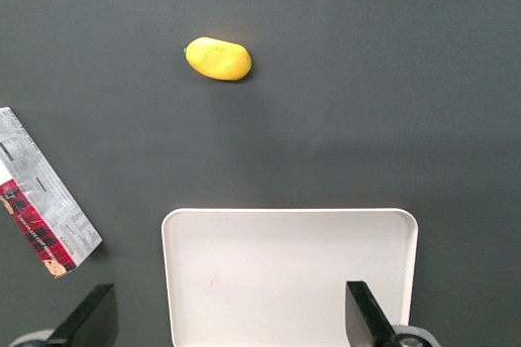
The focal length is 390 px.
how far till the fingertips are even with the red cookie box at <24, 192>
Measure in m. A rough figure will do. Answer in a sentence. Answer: For the fingertips to be even with the red cookie box at <24, 192>, the arm must advance 0.34m.
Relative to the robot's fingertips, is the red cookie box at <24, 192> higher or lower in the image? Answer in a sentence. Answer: The red cookie box at <24, 192> is higher in the image.
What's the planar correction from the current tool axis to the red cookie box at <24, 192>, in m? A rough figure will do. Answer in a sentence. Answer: It's 0.29m to the left and 0.05m down in the gripper's frame.
